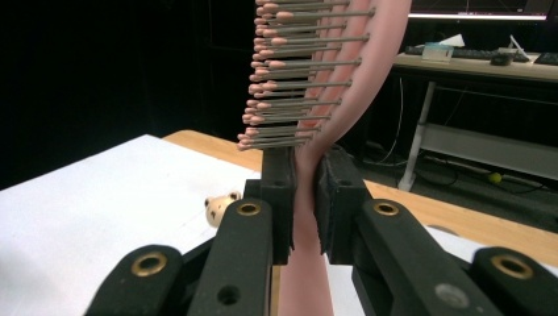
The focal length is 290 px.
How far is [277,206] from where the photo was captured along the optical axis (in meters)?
0.078

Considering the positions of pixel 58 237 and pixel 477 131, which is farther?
pixel 477 131

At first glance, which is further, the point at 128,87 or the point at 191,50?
the point at 191,50

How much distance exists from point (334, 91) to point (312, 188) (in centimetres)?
3.3

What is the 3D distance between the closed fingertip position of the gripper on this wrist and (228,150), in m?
0.460

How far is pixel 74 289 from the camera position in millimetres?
261

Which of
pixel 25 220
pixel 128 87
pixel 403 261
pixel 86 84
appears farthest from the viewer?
pixel 128 87

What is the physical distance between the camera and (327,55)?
0.083 metres

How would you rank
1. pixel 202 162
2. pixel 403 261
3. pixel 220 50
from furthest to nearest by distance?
1. pixel 220 50
2. pixel 202 162
3. pixel 403 261

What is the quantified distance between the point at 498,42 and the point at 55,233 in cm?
164.6

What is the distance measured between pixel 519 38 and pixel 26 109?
75.46 inches

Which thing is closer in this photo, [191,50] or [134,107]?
[134,107]

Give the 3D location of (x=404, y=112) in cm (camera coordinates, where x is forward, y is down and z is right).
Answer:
(155.7, -24.6, 68.8)

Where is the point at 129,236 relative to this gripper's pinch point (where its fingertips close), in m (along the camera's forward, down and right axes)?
(0.211, 0.083, -0.178)

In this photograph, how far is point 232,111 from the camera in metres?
1.541

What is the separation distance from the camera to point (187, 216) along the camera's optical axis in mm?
356

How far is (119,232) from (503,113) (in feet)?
5.249

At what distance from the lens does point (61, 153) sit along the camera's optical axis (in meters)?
1.078

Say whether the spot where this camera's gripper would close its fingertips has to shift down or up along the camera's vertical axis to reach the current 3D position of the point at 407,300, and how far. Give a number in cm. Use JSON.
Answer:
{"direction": "down", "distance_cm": 1.8}

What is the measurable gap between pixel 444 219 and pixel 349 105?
1.243 ft

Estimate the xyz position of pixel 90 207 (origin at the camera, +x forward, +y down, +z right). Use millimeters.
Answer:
(368, 64, -244)

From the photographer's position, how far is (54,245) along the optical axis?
308 mm

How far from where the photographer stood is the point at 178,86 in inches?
56.11

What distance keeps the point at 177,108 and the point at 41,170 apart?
62.4 cm

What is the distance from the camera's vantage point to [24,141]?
96.7 cm

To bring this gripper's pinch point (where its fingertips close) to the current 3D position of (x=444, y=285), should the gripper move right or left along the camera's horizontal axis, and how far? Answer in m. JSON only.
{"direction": "right", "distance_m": 0.019}

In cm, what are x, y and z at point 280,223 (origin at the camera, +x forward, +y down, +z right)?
(7.9, 1.8, 0.1)
